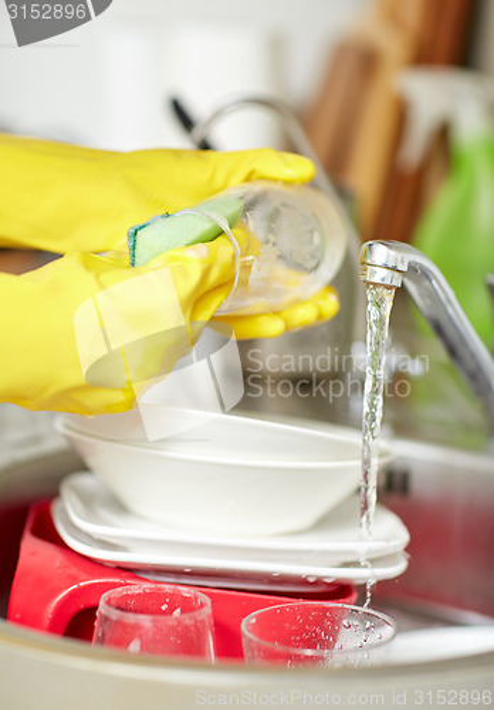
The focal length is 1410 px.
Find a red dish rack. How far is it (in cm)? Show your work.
Pixel: (84, 581)
Edge pixels: (16, 575), (354, 601)
Apparent span = √((354 - 16)² + (601 - 575)²) = 339 px
Actual span ≈ 18.9 cm
Depth = focal length × actual span / apparent span = 1410 × 18.9 / 339 = 78.6 cm
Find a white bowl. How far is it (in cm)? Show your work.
Pixel: (224, 474)
Edge pixels: (85, 463), (358, 480)
Apparent span = √((358 - 85)² + (480 - 463)²) = 274 px
Actual span ≈ 15.8 cm
Depth = focal length × actual span / apparent span = 1410 × 15.8 / 274 = 81.3 cm
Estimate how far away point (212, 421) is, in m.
0.805
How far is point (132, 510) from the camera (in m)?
0.849
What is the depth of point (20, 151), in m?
0.818
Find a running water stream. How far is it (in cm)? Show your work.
Pixel: (374, 412)
Edge pixels: (365, 605), (376, 284)
Apparent span = √((376 - 365)² + (605 - 284)²) = 321 px
Actual span ≈ 17.7 cm
Depth = focal length × actual span / apparent span = 1410 × 17.7 / 321 = 77.7 cm
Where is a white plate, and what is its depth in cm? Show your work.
Pixel: (215, 564)
Edge pixels: (64, 541), (396, 575)
Apparent span = √((396 - 64)² + (575 - 541)²) = 334 px
Actual span ≈ 18.6 cm
Depth = focal length × actual span / apparent span = 1410 × 18.6 / 334 = 78.5 cm
